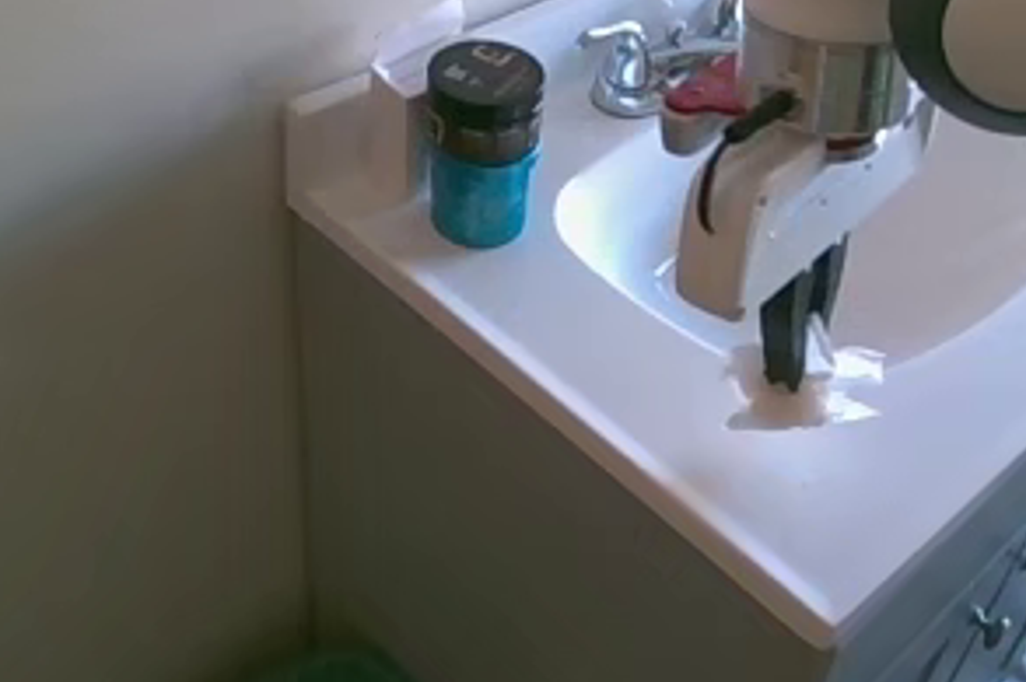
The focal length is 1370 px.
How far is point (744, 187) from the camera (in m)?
0.62
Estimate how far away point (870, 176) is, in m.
0.72
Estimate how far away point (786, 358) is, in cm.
74.9
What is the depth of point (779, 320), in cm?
73.2
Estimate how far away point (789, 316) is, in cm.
72.5
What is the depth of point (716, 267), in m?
0.64
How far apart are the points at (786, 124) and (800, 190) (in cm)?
3.4
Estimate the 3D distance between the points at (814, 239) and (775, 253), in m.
0.04
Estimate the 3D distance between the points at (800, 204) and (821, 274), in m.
0.10
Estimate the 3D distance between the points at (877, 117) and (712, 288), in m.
0.11
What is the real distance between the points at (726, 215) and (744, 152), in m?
0.03
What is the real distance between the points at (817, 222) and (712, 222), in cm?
7.8
